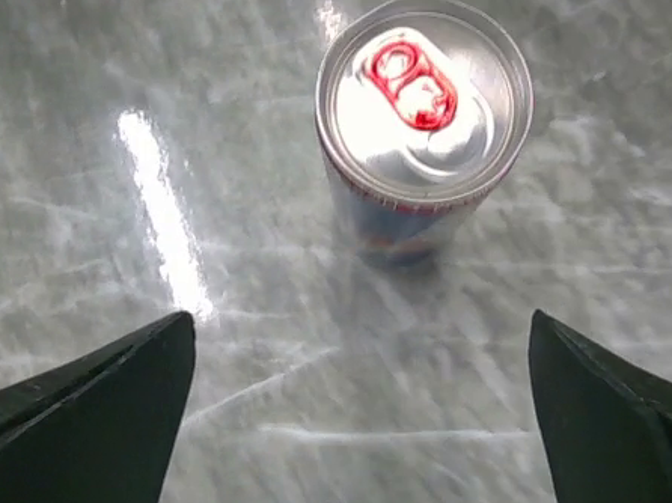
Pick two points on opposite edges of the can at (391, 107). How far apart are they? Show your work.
Actual span ≈ 5.1 cm
Opposite edges: (327, 53), (489, 190)
Apparent span = √((489 - 327)² + (190 - 53)²) = 212 px
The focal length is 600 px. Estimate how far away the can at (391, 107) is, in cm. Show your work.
Depth = focal length × actual span / apparent span = 600 × 5.1 / 212 = 14.4 cm
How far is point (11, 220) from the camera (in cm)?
26.7
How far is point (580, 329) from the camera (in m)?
0.267
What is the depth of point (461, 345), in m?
0.265
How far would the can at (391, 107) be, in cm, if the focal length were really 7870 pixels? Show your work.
Depth = focal length × actual span / apparent span = 7870 × 5.1 / 212 = 189.3 cm
